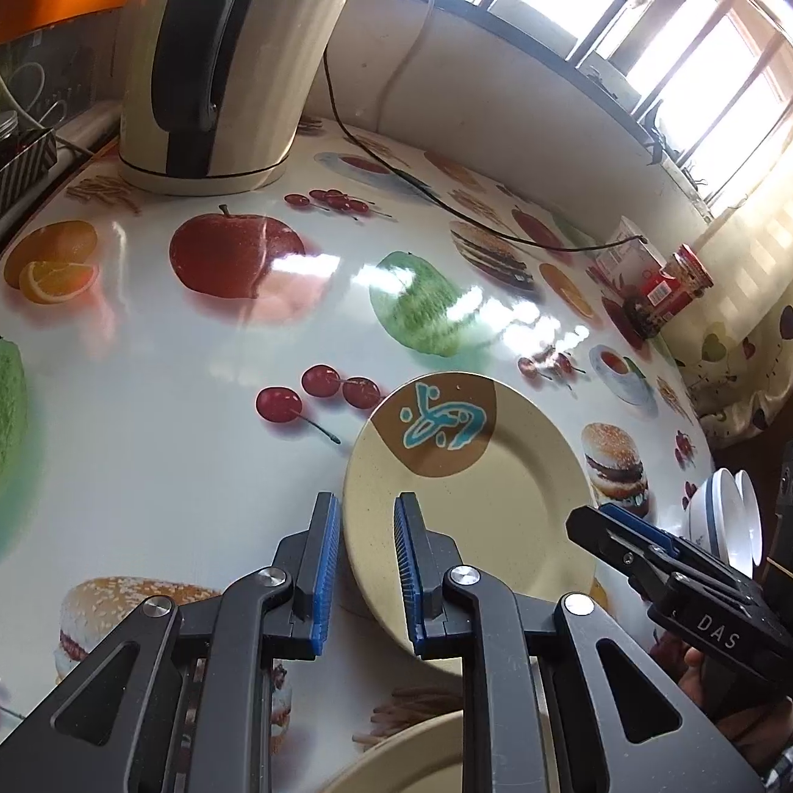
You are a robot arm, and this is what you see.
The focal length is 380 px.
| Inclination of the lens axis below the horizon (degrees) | 50 |
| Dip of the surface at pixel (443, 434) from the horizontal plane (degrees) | 19 |
